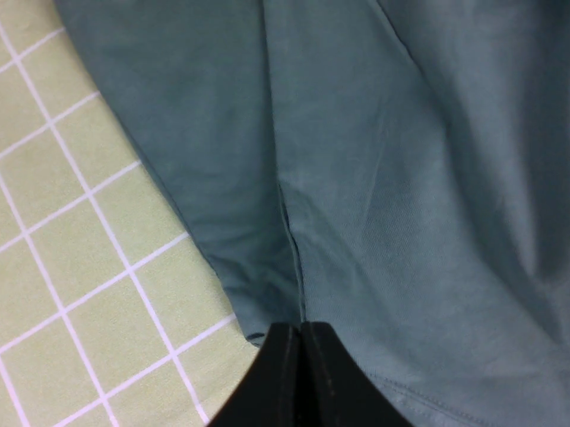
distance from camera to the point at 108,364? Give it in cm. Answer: Approximately 27.5 cm.
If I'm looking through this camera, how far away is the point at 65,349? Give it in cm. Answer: Approximately 28.0 cm.
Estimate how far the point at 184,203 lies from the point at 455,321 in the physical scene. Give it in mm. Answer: Approximately 148 mm.
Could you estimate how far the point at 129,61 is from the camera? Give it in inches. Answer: Approximately 12.4 in.
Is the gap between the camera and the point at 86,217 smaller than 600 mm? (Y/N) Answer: Y.
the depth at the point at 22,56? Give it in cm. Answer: Approximately 33.0 cm.
